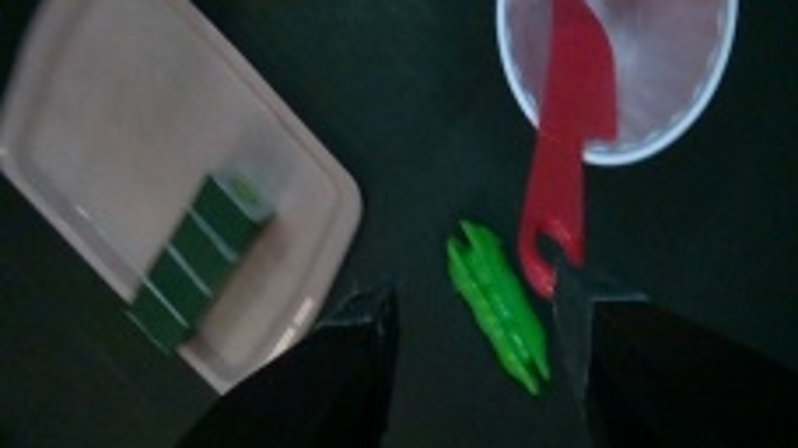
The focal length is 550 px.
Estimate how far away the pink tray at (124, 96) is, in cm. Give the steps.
True size: about 16.1 cm
Opposite edges: (77, 246), (253, 75)
Size in the image = sqrt((253 - 77)^2 + (246 - 75)^2) = 245 px
Depth = focal length * true size / size in the image = 550 * 16.1 / 245 = 36.1 cm
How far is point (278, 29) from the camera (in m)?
0.359
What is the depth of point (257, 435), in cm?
7.8
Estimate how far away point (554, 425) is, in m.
0.378
